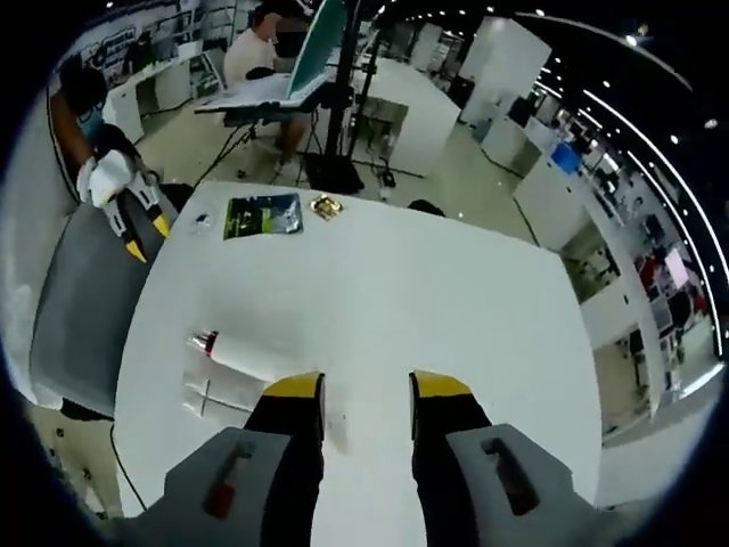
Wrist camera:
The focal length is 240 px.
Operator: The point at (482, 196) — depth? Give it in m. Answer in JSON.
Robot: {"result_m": 2.200}
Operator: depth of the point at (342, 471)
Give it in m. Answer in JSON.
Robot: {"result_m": 0.242}
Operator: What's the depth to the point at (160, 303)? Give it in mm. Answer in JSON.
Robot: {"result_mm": 291}
